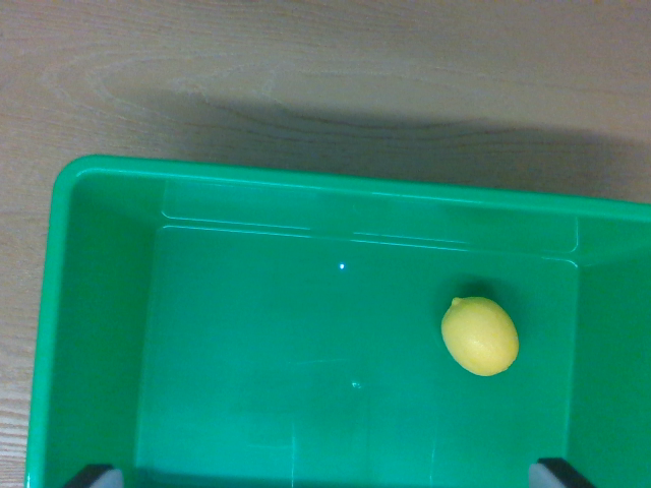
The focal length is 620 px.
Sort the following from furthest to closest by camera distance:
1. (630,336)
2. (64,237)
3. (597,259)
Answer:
(597,259) → (630,336) → (64,237)

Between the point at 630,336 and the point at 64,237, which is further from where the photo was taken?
the point at 630,336

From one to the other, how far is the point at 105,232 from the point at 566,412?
0.380 meters

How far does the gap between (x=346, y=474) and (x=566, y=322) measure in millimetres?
215

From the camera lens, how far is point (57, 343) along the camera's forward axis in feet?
1.224

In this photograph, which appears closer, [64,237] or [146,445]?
[64,237]

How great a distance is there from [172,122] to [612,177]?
0.364 metres

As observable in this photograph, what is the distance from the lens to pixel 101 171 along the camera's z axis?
37.4cm

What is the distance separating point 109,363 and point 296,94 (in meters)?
0.254

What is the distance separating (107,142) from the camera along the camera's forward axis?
506 millimetres

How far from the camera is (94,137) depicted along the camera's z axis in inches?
19.90

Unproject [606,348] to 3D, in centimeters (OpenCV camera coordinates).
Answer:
(20.7, 7.3, 46.8)

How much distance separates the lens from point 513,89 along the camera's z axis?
515mm

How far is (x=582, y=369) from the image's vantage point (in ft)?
1.625

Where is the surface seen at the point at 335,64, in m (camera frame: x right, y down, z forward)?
(0.004, -0.153, 0.511)

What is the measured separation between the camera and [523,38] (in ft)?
1.692

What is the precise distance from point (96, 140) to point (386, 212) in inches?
9.79

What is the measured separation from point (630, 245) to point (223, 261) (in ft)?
0.997

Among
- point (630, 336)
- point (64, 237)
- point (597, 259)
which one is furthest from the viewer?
point (597, 259)

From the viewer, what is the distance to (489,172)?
1.688 ft

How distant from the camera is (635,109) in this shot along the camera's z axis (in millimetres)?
518

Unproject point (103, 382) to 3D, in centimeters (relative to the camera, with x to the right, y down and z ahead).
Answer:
(-15.6, 9.1, 43.2)
